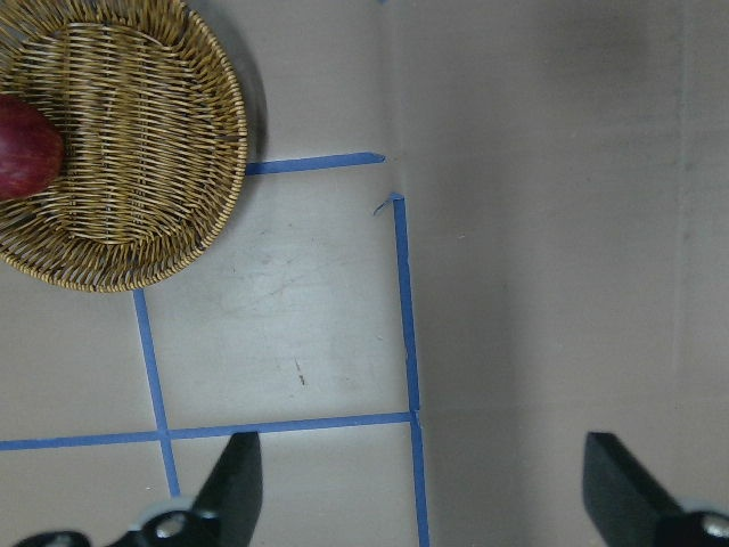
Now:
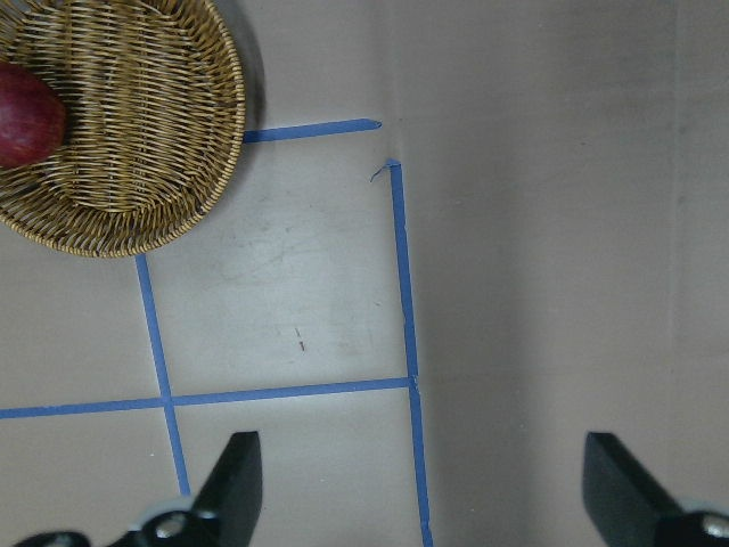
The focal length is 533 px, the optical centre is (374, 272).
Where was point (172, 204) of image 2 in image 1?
[171, 237]
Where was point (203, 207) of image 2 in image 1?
[203, 243]
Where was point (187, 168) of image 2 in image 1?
[186, 200]
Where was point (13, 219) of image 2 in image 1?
[7, 252]
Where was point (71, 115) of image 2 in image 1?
[68, 146]
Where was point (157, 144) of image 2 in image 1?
[157, 175]
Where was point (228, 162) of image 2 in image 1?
[229, 197]
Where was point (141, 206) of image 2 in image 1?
[139, 238]
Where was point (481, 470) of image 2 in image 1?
[482, 504]
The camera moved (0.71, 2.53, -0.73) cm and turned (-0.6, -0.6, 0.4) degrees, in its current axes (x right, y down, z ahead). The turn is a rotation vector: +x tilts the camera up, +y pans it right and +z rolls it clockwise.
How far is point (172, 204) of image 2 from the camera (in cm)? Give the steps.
Same point in image 1: (171, 237)
Lens distortion: small
Corrected for the turn = (171, 237) rotated by (0.6, 0.6, -0.4) degrees = (177, 233)
Shift in y = 233 - 204 = 29 px
Pixels from centre = 233 - 272 = -39 px
Depth = (focal length × move down - pixels from centre × move ahead) / shift = (533 × 2.53 - (-39) × (-0.73)) / 29 = (1348.49 - 28.47) / 29 = 1320.02 / 29 = 45.5 cm
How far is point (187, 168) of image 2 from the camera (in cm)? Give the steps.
Same point in image 1: (186, 200)
Lens distortion: small
Corrected for the turn = (186, 200) rotated by (0.6, 0.6, -0.4) degrees = (191, 196)
Shift in y = 196 - 168 = 28 px
Pixels from centre = 196 - 272 = -76 px
Depth = (focal length × move down - pixels from centre × move ahead) / shift = (533 × 2.53 - (-76) × (-0.73)) / 28 = (1348.49 - 55.48) / 28 = 1293.01 / 28 = 46.2 cm
